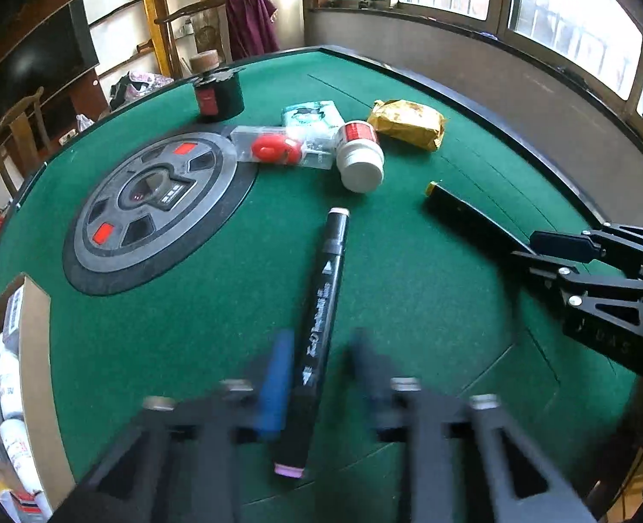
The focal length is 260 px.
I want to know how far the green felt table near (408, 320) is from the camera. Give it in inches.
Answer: 5.2 inches, roughly.
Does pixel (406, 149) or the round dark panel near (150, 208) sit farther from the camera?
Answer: Pixel (406, 149) is further away.
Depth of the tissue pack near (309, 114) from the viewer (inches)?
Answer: Approximately 8.9 inches.
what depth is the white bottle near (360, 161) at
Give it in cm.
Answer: 15.9 centimetres.
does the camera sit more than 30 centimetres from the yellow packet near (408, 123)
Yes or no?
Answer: No
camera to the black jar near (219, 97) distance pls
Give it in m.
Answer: The camera is 0.246 metres from the black jar near (219, 97).
